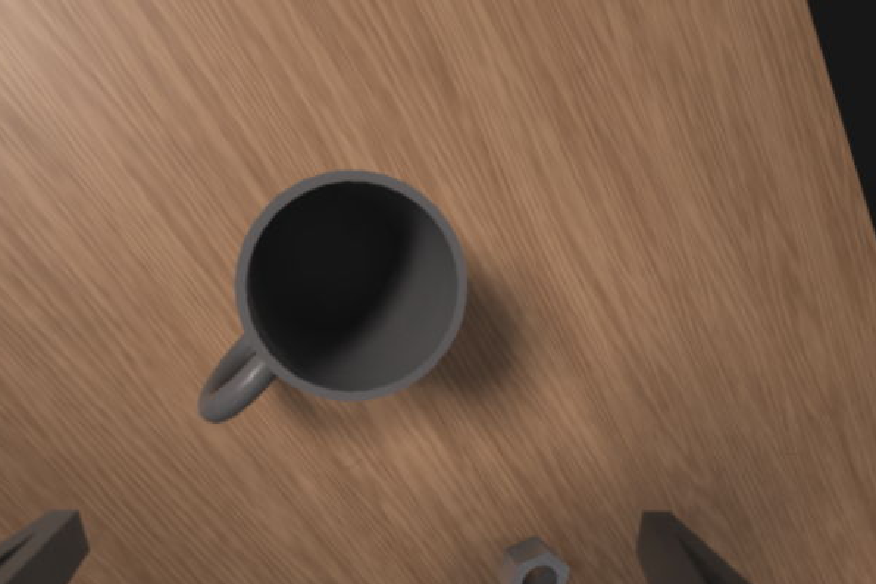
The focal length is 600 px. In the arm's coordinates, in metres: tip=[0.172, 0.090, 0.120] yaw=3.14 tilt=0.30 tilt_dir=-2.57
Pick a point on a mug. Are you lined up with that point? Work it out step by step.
Mug: pixel (341, 293)
Where the gripper would land: (299, 294)
Offset right in the picture ≈ 0.019 m
Offset up in the picture ≈ 0.000 m
Picture right, in the arm's axes = (cos(yaw), sin(yaw)) = (cos(3.14), sin(3.14)) = (-1.000, 0.002)
Picture up, in the arm's axes = (-sin(yaw), cos(yaw)) = (-0.002, -1.000)
Move = offset right × picture right + offset up × picture up = 0.019 × (-1.000, 0.002) + 0.000 × (-0.002, -1.000) = (-0.019, 0.000) m
Goal = tip + move = (0.172, 0.090) + (-0.019, 0.000) = (0.153, 0.090) m
Distance to move = √((-0.019)² + 0.000²) = 0.019 m
Lined up (within 0.02 m)? 0.019 < 0.02, so yes
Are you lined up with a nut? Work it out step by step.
Nut: pixel (541, 583)
Where the gripper would land: (299, 294)
Offset right in the picture ≈ 0.123 m
Offset up in the picture ≈ -0.167 m
Picture right, in the arm's axes = (cos(yaw), sin(yaw)) = (cos(3.14), sin(3.14)) = (-1.000, 0.002)
Picture up, in the arm's axes = (-sin(yaw), cos(yaw)) = (-0.002, -1.000)
Move = offset right × picture right + offset up × picture up = 0.123 × (-1.000, 0.002) + (-0.167) × (-0.002, -1.000) = (-0.123, 0.167) m
Goal = tip + move = (0.172, 0.090) + (-0.123, 0.167) = (0.049, 0.257) m
Distance to move = √((-0.123)² + 0.167²) = 0.207 m
Lined up (within 0.02 m)? 0.207 ≥ 0.02, so no
